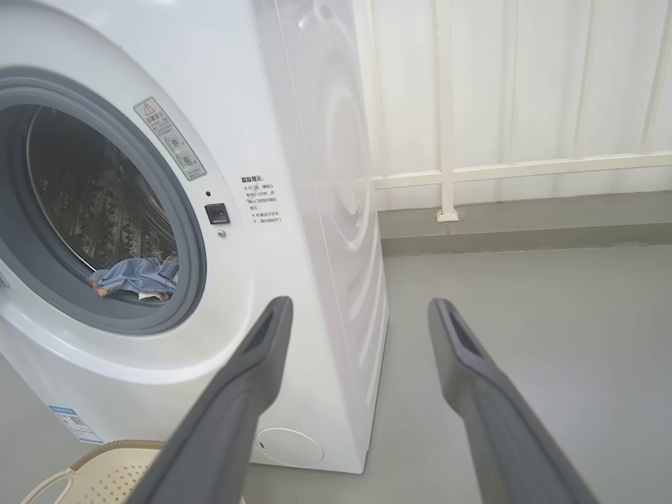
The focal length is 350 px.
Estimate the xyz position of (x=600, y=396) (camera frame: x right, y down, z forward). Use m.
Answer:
(0.479, 0.261, 0.574)

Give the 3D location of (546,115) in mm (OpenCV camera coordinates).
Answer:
(648, -421, 1060)

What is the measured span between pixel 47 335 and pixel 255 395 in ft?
2.05

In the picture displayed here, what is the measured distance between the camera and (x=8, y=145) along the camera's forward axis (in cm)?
44.1

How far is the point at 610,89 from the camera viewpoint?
0.98 m

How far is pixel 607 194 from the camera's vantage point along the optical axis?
3.809ft

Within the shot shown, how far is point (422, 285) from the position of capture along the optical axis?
3.314 ft

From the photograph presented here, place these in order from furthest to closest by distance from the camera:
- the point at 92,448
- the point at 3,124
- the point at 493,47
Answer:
the point at 493,47, the point at 92,448, the point at 3,124

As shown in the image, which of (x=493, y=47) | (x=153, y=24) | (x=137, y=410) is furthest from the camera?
(x=493, y=47)

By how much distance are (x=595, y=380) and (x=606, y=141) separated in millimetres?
800

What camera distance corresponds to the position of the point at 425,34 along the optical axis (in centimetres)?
105.7

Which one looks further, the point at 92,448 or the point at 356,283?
the point at 92,448

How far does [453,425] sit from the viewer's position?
0.58 metres

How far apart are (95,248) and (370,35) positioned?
0.94 meters

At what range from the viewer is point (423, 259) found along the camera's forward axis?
1.14 m

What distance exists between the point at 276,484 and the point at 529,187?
1.21 meters

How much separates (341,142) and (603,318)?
725 millimetres

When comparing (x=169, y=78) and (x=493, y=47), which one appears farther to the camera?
(x=493, y=47)

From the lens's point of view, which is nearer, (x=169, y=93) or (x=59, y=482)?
(x=169, y=93)

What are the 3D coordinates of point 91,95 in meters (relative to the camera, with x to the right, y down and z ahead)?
(-0.231, -0.147, 0.338)

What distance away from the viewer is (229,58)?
0.28m

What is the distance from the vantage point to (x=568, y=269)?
94.9cm

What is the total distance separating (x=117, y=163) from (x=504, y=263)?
1.04 metres
